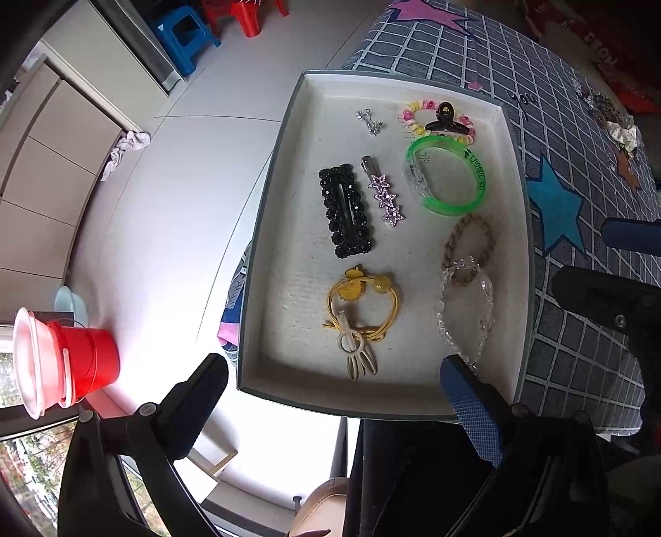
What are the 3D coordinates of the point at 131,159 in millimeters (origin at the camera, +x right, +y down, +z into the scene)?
(-1037, -631, 888)

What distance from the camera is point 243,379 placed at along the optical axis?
0.161 meters

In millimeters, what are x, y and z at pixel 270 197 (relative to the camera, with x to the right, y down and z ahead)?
(-48, -64, 182)

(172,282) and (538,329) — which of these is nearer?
(538,329)

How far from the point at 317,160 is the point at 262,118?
0.898 metres

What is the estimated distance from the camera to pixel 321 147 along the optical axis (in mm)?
209

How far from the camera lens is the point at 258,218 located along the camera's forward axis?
17.2 cm

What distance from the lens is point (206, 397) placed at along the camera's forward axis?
0.083m

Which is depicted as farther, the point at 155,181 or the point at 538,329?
the point at 155,181

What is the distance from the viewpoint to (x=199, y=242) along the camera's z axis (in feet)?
2.677

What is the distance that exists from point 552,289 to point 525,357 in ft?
0.318

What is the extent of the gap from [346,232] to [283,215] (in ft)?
0.184

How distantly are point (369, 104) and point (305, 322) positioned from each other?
0.219 metres

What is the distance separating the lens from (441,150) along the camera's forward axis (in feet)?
0.655

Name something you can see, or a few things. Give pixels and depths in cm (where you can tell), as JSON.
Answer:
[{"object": "star clip", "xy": [383, 196], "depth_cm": 19.0}, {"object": "brown braided band", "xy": [469, 244]}, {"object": "grey checked cloth", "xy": [578, 338]}, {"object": "clear bead bracelet", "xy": [464, 313]}, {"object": "red bucket", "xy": [78, 359]}, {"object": "yellow hair tie", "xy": [361, 310]}]

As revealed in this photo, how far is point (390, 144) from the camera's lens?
203 mm

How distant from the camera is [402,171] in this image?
0.200m

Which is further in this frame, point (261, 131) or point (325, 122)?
point (261, 131)
